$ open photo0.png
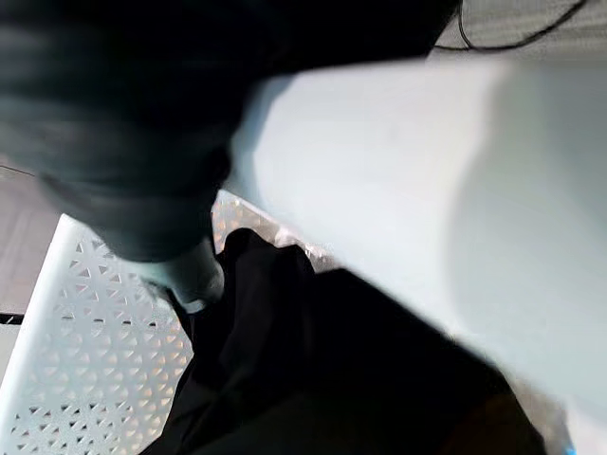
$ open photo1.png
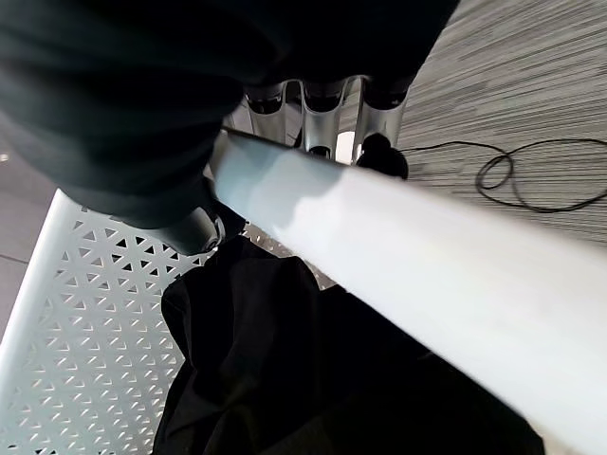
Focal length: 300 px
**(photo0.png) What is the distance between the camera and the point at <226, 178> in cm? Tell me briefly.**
8.5 cm or so.

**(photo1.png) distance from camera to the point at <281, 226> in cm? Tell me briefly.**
9.0 cm from the camera.

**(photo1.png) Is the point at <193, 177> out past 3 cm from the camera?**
Yes

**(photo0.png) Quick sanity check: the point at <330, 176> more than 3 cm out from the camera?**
Yes

